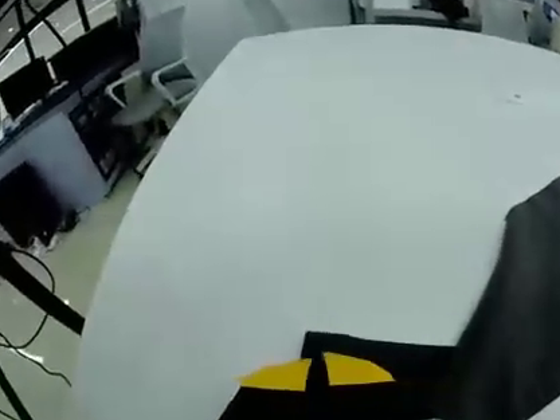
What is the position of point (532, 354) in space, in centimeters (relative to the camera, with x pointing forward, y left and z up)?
(8.6, -12.6, -7.2)

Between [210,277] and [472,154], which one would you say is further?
[472,154]

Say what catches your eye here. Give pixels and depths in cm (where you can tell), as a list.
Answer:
- white table (347,163): 22.4 cm
- dark grey sleeve (555,295)

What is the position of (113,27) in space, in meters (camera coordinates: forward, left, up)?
(1.785, 1.499, 1.597)

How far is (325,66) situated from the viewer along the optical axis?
41.9 cm

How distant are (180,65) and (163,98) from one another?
22.0 cm

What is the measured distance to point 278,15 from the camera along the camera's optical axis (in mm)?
1590

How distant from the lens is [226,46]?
198.6 centimetres

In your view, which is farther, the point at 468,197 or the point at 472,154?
the point at 472,154

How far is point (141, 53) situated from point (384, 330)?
2.044m

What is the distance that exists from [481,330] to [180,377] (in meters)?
0.157

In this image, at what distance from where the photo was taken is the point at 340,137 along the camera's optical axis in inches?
9.96

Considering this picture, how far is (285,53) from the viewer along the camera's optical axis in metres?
0.530

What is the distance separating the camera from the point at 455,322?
0.383ft

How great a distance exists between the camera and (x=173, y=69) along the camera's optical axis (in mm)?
1482

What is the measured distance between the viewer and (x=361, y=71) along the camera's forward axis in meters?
0.381

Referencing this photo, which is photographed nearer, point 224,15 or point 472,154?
point 472,154

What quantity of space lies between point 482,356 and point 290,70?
456 millimetres
